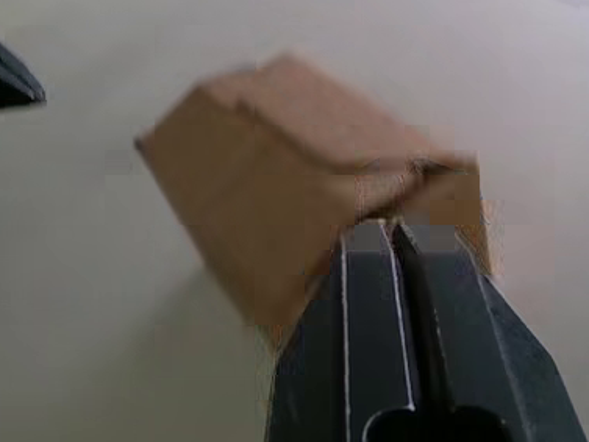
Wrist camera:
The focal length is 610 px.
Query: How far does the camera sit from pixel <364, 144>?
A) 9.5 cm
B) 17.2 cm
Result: B
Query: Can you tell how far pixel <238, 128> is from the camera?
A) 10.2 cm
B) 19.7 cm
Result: B
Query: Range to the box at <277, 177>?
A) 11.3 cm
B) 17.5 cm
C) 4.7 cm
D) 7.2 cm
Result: B
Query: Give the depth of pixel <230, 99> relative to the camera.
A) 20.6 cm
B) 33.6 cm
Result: A
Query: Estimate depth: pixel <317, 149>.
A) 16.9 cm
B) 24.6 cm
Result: A
